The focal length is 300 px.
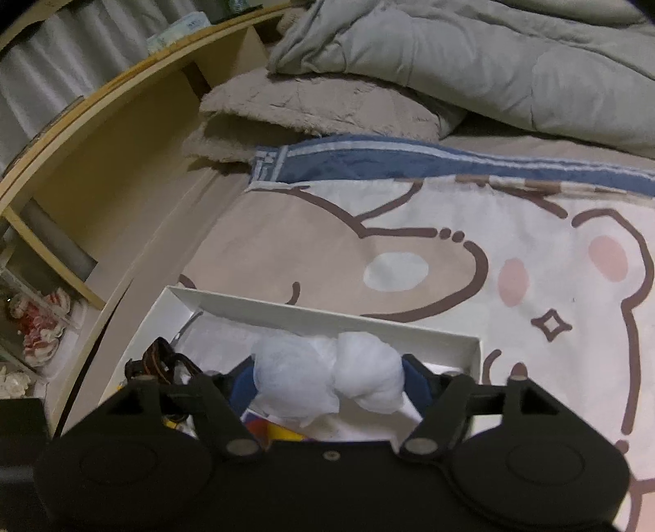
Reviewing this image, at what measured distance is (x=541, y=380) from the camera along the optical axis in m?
0.18

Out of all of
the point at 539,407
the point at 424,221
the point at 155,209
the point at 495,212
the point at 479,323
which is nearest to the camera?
the point at 539,407

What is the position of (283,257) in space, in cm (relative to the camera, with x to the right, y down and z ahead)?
(-5.9, -3.2, 34.5)

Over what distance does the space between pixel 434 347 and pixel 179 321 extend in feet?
0.91

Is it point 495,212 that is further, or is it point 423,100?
point 423,100

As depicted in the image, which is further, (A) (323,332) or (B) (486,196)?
(B) (486,196)

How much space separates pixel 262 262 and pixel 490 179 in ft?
0.90

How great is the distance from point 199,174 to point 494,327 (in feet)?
1.98

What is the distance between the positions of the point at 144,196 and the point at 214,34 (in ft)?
1.46

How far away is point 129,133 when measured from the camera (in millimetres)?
581

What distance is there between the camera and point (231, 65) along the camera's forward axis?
664mm

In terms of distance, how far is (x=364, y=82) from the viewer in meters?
0.38

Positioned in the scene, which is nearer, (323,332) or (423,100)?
(323,332)

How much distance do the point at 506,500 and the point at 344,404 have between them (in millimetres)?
200

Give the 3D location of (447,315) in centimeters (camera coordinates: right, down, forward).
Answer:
(9.6, 2.6, 24.7)

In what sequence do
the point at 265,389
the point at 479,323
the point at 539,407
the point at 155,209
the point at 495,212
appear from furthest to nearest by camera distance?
1. the point at 155,209
2. the point at 495,212
3. the point at 479,323
4. the point at 265,389
5. the point at 539,407

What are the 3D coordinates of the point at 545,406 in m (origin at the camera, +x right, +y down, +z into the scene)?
(0.059, 0.034, 0.066)

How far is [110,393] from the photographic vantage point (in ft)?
0.78

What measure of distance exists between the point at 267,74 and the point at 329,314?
42.9 cm

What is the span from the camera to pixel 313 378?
0.390 feet

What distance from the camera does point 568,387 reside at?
169mm

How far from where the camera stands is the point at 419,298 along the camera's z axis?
0.869 ft

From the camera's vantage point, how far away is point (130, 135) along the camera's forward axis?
58.6 cm
